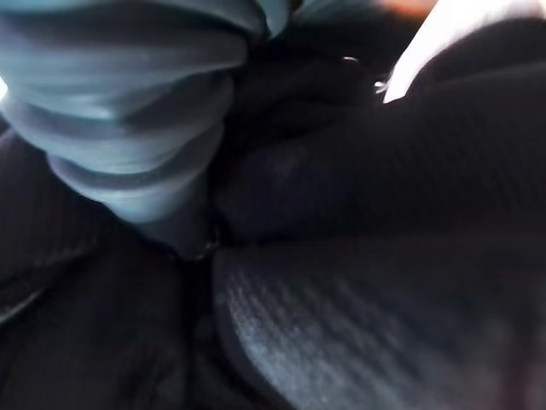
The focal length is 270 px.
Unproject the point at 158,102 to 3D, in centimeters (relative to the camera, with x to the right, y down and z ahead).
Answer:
(-1.8, -2.1, 4.9)

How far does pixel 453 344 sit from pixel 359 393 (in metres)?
0.01

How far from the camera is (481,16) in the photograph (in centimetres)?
7.2

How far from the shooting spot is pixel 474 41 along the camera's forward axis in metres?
0.07

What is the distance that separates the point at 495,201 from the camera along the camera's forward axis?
0.04 metres

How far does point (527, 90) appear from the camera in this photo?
3.8cm

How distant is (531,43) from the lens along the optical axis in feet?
0.21

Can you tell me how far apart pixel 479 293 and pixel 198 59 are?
0.05 m

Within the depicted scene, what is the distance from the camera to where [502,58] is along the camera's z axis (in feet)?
0.23

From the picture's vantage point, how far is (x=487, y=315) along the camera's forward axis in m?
0.03

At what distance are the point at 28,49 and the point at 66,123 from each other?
1.4 cm

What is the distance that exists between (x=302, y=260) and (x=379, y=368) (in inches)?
0.76

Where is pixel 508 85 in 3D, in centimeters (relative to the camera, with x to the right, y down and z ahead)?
(3.7, -2.0, 3.9)

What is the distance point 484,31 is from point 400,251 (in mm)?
75

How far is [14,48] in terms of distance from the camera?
3.5cm

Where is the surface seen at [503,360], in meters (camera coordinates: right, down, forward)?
(0.027, 0.016, 0.029)

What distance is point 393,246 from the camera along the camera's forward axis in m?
0.04
